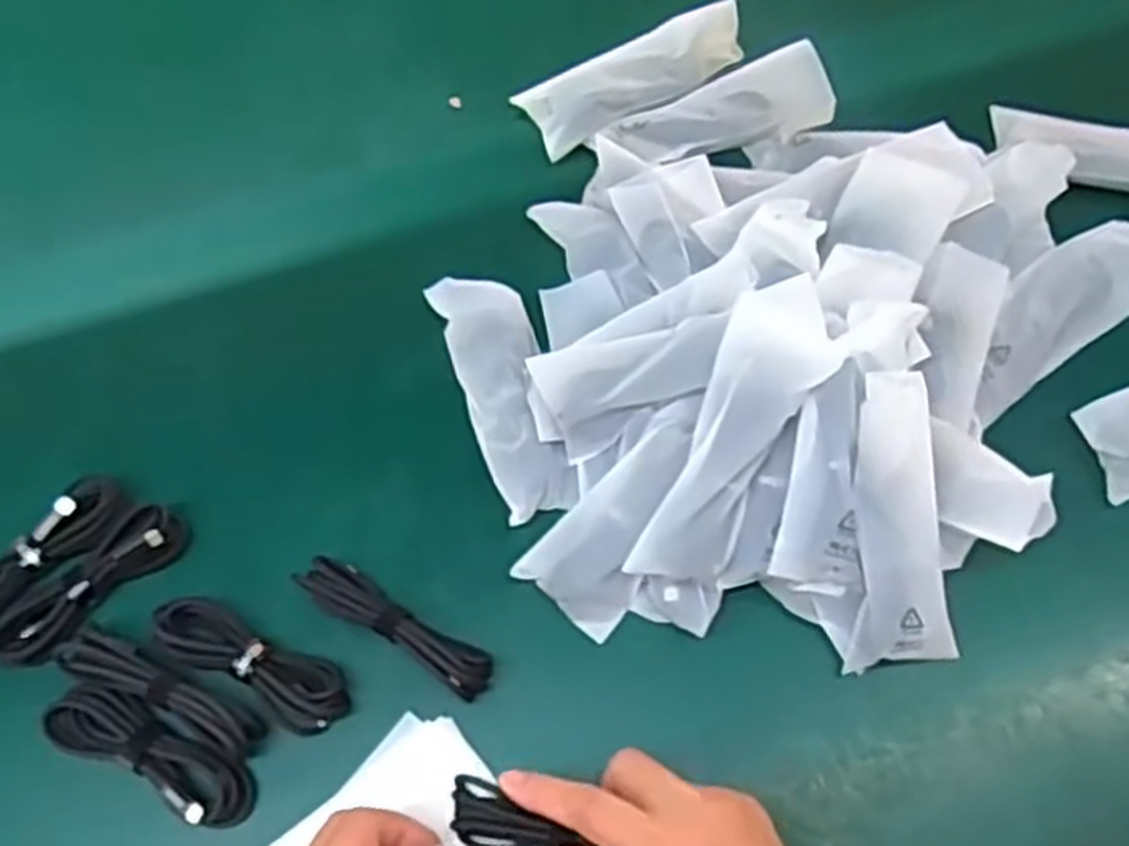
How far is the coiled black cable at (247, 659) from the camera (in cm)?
52.4
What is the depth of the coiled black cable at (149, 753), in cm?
50.9
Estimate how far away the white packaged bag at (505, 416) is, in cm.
58.1
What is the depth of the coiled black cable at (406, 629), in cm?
53.1
